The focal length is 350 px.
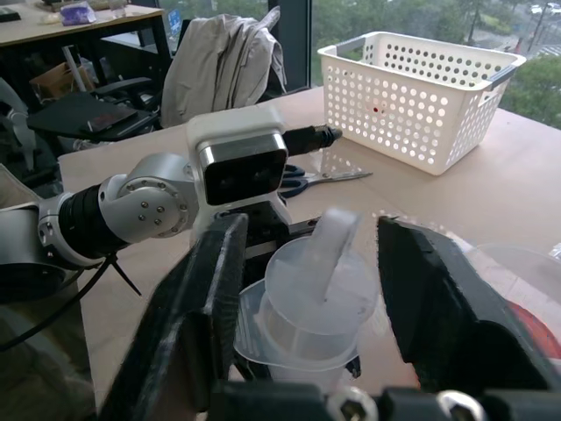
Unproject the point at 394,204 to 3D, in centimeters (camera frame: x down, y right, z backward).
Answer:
(-0.3, 15.5, -43.2)

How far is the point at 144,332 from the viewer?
6.1 centimetres

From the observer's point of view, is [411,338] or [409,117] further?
[409,117]

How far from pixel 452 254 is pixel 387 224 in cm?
2.3

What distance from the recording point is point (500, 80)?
42.0 cm

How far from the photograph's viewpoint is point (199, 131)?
0.16 metres

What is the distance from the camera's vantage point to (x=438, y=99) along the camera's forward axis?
0.41m

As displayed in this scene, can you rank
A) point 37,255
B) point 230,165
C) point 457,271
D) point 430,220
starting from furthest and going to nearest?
1. point 430,220
2. point 37,255
3. point 230,165
4. point 457,271

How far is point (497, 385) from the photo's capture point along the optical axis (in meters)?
0.06

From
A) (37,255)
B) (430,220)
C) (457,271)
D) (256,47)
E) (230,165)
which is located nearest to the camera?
(457,271)

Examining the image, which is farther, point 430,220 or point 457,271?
point 430,220

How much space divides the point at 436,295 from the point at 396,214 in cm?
37.0

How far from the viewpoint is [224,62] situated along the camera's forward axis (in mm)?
1029

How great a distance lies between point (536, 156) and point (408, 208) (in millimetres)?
247

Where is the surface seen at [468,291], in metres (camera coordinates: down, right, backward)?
(0.016, 0.038, -0.064)

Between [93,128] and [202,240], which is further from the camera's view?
[93,128]

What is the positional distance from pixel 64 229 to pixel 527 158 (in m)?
0.59

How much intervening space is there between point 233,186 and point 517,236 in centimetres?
36.2

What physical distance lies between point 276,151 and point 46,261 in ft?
0.68

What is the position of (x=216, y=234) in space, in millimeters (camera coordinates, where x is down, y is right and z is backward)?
(7, -13, -82)

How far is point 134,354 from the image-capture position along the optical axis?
0.06 m

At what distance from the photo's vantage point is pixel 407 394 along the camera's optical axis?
0.186 feet

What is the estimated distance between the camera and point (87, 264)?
272mm
